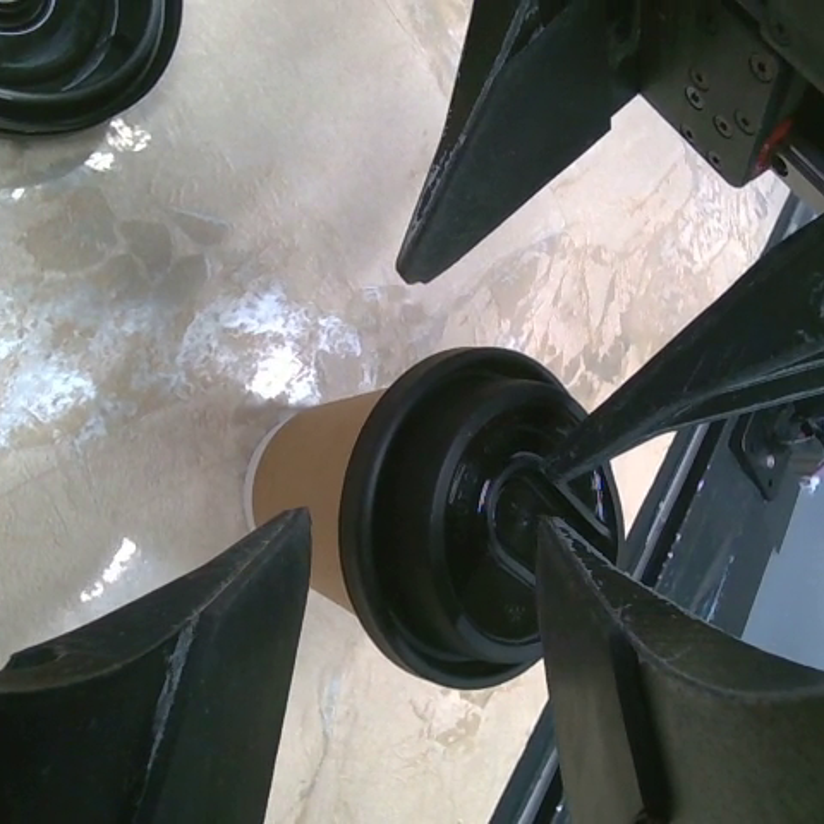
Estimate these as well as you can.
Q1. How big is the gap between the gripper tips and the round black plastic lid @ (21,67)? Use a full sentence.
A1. The gap from the gripper tips to the round black plastic lid @ (21,67) is around 156 millimetres.

